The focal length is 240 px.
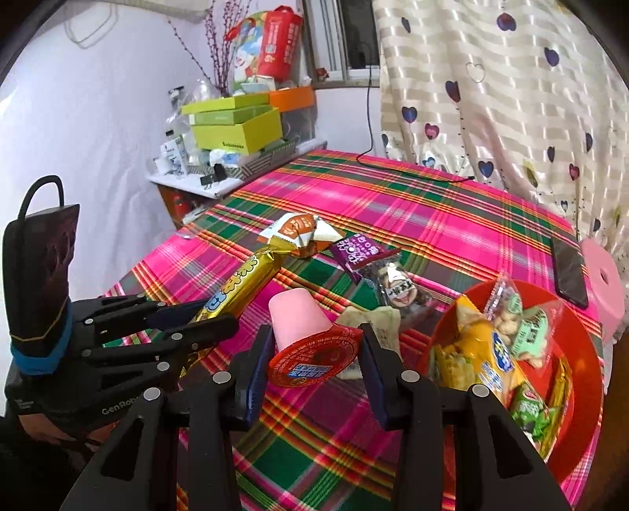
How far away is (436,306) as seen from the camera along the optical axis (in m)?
0.25

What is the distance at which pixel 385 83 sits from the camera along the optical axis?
517 mm

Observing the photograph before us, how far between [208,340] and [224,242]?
0.889 feet

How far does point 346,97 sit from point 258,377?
2.829 ft

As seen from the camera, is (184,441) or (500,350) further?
(184,441)

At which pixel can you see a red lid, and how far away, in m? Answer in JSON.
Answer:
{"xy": [316, 359], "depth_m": 0.100}

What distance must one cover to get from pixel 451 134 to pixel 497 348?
0.63 m

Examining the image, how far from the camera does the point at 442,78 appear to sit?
42.9cm

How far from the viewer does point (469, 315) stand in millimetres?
169

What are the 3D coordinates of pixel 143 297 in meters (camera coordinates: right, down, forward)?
(-0.137, 0.024, 0.158)

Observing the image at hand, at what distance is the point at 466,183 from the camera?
463 millimetres

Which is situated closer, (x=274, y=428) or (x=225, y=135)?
(x=274, y=428)

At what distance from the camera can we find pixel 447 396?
0.07 metres

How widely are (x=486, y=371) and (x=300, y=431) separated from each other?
15.6 centimetres

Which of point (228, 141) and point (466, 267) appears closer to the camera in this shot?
point (466, 267)

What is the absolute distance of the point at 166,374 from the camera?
94 millimetres

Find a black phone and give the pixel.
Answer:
(568, 271)

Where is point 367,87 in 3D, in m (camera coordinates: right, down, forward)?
(0.172, -0.576, 0.603)

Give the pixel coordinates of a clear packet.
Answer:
(396, 287)

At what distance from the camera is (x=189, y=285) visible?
0.32 meters

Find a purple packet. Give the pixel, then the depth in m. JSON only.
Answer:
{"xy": [359, 250], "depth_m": 0.283}

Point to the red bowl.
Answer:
[582, 353]
